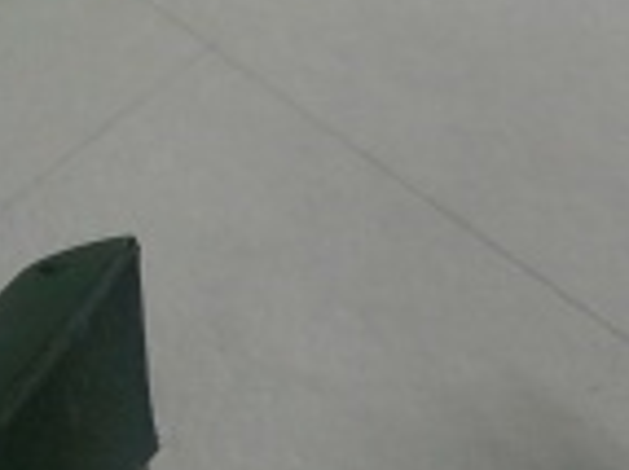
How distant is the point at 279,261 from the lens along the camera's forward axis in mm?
149

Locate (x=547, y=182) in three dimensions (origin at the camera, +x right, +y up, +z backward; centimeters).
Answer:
(3.8, 0.9, -15.5)

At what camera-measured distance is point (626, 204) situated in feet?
0.501

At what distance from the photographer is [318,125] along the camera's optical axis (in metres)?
0.163

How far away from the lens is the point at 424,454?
0.132 metres

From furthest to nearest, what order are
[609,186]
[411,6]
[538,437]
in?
[411,6] > [609,186] > [538,437]

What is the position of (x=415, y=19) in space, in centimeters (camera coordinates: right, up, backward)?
(1.9, 3.9, -17.4)

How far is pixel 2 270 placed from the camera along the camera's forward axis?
0.493 feet

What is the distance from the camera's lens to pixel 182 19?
0.577 ft

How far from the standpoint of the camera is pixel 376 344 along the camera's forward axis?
141 millimetres

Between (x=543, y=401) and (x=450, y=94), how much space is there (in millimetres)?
57

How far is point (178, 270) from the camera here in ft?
0.489

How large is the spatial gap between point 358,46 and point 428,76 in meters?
0.014

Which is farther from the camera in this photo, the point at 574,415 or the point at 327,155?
the point at 327,155

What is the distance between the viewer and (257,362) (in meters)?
0.140

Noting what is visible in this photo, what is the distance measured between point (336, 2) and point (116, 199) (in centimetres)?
5.6

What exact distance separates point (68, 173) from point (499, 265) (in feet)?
0.234

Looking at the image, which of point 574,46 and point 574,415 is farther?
point 574,46

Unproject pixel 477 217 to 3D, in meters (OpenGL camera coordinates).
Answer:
(0.026, 0.003, -0.152)

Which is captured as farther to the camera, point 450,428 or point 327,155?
point 327,155

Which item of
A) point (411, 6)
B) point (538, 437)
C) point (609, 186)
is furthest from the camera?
point (411, 6)

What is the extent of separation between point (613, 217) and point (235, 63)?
70 mm

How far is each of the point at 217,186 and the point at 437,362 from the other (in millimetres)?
46
